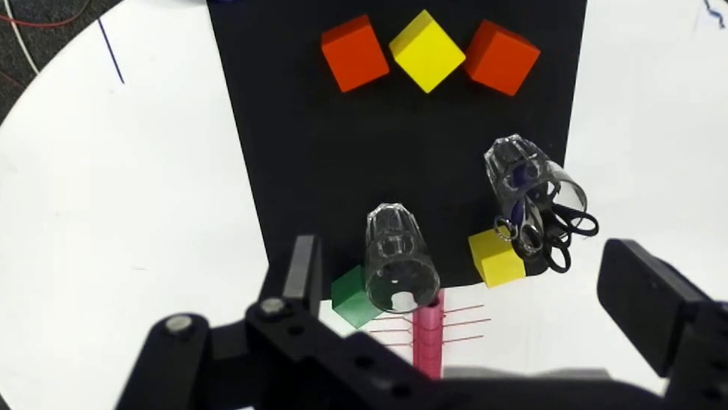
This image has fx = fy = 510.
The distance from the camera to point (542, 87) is 556 mm.
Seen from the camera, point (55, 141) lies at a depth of 547 mm.
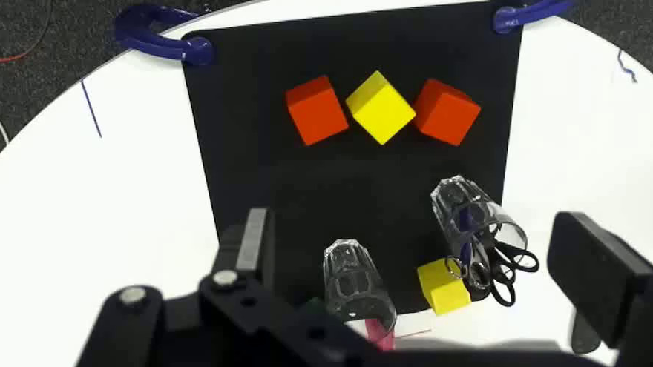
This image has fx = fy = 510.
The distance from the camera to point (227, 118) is 561 mm.
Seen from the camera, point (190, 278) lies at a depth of 661 mm.
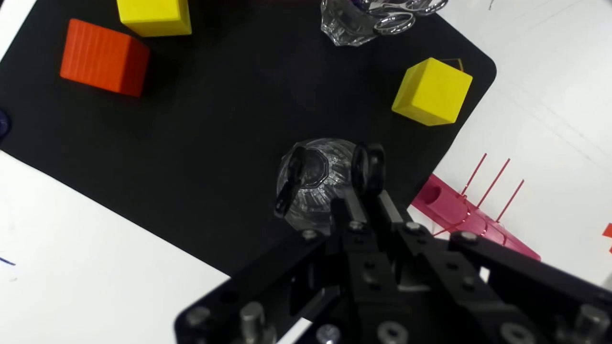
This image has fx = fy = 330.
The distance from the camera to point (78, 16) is 317 mm.
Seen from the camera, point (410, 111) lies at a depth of 338 mm.
